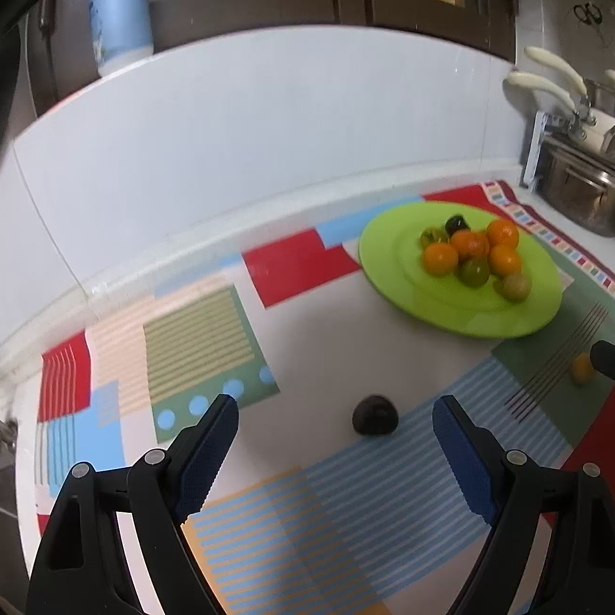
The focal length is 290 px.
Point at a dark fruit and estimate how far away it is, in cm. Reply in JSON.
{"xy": [374, 417], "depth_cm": 16.5}
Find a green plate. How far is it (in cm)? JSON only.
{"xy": [390, 248], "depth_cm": 28.8}
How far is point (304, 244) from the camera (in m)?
0.30
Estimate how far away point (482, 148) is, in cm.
36.6
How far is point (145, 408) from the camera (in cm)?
19.6
